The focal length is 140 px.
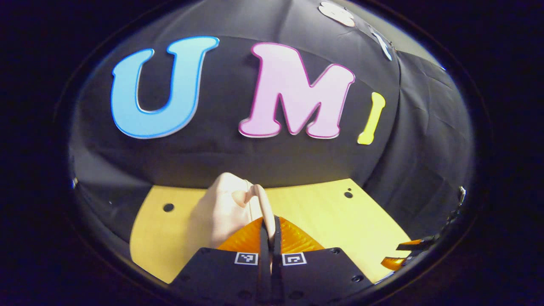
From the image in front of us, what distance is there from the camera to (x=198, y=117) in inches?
11.86

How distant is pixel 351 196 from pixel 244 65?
758mm

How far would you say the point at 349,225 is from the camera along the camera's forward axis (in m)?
0.432

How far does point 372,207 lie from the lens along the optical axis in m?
0.531

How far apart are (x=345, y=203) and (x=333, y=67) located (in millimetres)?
630

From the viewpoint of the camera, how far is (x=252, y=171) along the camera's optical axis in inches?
18.64

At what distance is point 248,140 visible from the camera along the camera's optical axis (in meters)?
0.389

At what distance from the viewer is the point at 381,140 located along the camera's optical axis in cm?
58.3

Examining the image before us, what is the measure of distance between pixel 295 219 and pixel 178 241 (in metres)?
0.439

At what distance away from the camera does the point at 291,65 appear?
274 millimetres

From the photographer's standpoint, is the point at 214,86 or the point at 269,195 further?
the point at 269,195

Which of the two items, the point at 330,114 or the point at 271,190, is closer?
the point at 330,114

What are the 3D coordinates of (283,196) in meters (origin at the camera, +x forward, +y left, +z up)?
(0.560, -0.035, -0.195)

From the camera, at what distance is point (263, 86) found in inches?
11.72

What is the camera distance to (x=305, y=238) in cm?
8.8

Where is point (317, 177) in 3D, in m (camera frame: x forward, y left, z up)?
(0.603, -0.195, -0.112)

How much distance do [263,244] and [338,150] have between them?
52.9 cm

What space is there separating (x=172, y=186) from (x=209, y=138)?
1.110 ft

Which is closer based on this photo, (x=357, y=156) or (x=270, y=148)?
(x=270, y=148)

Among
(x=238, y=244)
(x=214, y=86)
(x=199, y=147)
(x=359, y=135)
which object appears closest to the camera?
(x=238, y=244)

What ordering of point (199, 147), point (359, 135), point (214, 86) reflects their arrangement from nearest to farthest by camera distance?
point (214, 86)
point (199, 147)
point (359, 135)

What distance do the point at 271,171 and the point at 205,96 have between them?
359 mm

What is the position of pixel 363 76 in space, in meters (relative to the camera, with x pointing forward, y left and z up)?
(0.333, -0.318, 0.325)
